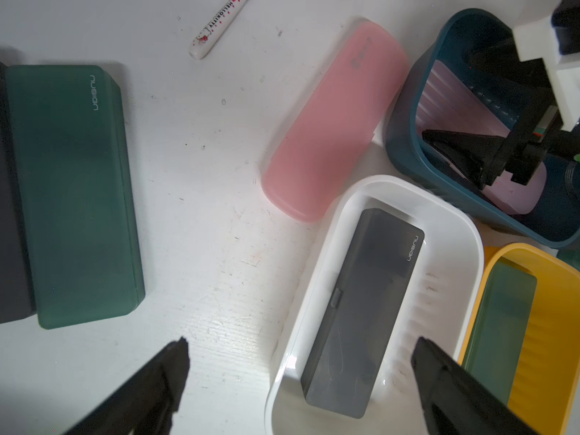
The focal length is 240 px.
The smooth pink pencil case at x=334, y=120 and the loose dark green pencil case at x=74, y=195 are 0.239 metres apart.
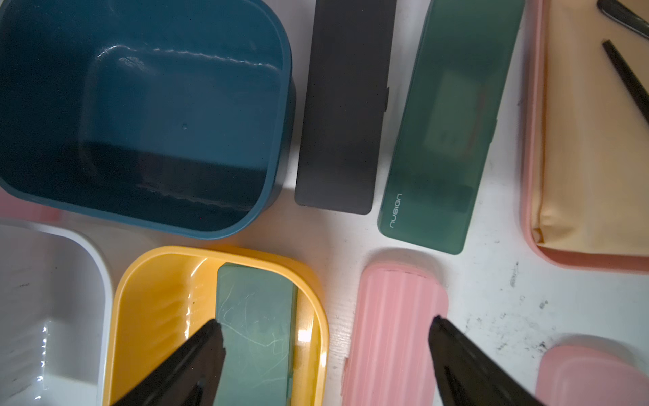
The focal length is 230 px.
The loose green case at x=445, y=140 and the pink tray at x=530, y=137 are 0.072 metres apart.
